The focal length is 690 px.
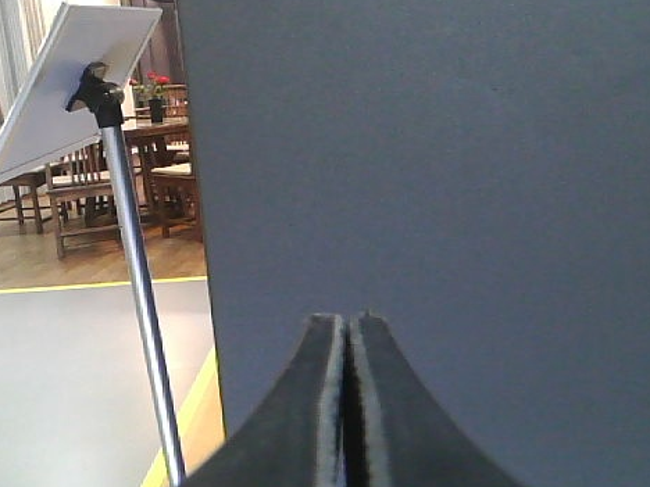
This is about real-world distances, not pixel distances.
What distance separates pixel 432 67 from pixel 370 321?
389 millimetres

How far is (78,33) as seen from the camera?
2.247 feet

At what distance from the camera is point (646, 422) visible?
54.5cm

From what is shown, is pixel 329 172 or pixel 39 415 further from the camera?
pixel 39 415

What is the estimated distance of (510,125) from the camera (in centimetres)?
48.0

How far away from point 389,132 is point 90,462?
1935 mm

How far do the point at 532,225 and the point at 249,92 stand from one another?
0.227 metres

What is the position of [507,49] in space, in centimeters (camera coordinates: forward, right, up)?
(46.2, 12.6, 13.4)

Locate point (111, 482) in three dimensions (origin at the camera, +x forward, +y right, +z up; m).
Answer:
(2.002, -0.591, -0.661)

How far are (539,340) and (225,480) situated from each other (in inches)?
19.35

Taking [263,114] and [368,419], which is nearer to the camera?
[368,419]

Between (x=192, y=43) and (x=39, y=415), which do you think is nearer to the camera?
(x=192, y=43)

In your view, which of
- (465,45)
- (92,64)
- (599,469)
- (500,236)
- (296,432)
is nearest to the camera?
(296,432)

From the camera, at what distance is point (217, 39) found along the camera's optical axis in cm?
47.3

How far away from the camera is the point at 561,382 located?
538 millimetres

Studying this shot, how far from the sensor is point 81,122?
0.813m

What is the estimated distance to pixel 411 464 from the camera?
2.95 inches

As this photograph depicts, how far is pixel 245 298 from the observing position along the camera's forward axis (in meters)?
0.524

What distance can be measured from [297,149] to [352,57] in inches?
2.98

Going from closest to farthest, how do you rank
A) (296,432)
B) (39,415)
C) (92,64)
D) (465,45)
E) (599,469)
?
(296,432) < (465,45) < (599,469) < (92,64) < (39,415)

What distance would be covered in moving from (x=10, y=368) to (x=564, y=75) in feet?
9.445

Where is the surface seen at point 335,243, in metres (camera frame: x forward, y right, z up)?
(0.511, 0.008, 0.000)

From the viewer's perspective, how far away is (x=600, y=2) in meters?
0.445
